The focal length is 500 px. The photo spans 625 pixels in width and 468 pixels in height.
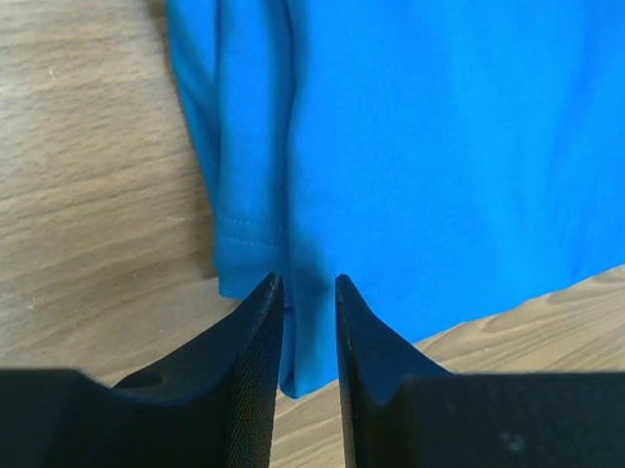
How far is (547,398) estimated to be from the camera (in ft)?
0.104

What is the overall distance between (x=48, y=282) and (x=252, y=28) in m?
0.100

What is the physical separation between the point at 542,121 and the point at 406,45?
0.078 meters

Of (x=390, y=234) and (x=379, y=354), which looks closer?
(x=379, y=354)

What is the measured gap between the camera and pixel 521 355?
269 mm

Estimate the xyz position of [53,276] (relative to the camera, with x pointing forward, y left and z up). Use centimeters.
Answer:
(15.8, 8.1, -1.3)

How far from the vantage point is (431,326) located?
7.43 inches

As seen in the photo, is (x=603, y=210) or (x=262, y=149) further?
(x=603, y=210)

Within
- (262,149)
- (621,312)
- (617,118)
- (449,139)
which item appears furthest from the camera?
(621,312)

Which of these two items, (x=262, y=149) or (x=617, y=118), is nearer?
(x=262, y=149)

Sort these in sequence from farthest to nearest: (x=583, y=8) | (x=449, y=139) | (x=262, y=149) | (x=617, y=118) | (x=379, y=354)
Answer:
(x=617, y=118)
(x=583, y=8)
(x=449, y=139)
(x=262, y=149)
(x=379, y=354)

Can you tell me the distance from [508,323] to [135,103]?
0.674 ft

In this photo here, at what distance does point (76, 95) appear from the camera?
14.6 cm

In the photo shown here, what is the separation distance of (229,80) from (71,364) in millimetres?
107

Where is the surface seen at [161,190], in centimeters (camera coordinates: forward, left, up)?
(16.4, 4.9, 1.4)

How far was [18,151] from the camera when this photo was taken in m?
0.144

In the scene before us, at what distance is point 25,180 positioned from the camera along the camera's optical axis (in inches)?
5.79

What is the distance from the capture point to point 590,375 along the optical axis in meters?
0.033

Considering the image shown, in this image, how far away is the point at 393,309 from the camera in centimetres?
17.8

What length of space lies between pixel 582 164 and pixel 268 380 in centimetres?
18.1

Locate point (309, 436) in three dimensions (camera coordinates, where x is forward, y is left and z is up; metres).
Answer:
(0.221, 0.001, -0.089)

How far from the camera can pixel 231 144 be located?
0.493 ft

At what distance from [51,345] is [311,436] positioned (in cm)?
11.4
